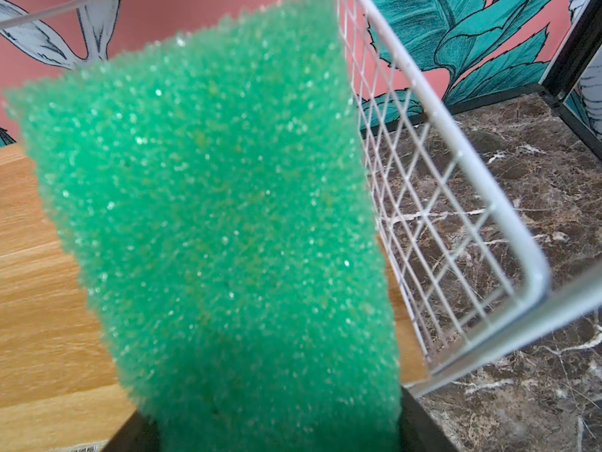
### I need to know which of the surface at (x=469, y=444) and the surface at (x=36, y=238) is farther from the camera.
the surface at (x=469, y=444)

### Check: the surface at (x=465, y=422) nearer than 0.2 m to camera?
no

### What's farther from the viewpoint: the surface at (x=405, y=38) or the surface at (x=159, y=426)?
the surface at (x=405, y=38)

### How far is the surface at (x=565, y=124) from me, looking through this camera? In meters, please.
0.483 m

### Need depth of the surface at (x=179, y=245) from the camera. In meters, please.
0.063 m

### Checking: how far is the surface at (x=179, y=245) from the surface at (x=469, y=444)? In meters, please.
0.361 m

